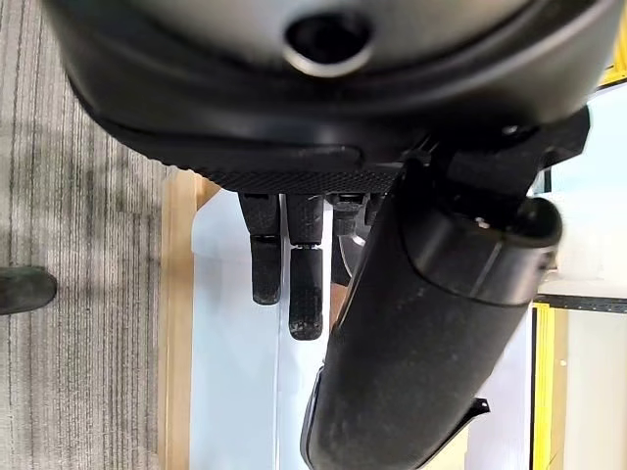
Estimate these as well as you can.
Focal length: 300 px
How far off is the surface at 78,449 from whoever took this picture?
about 44.8 cm
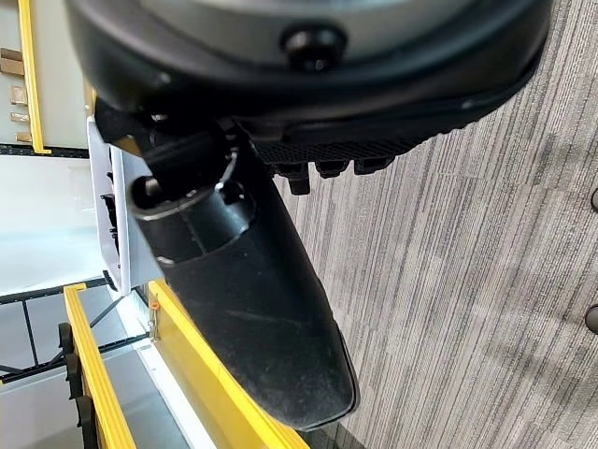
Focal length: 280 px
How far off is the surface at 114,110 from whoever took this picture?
about 6.3 cm
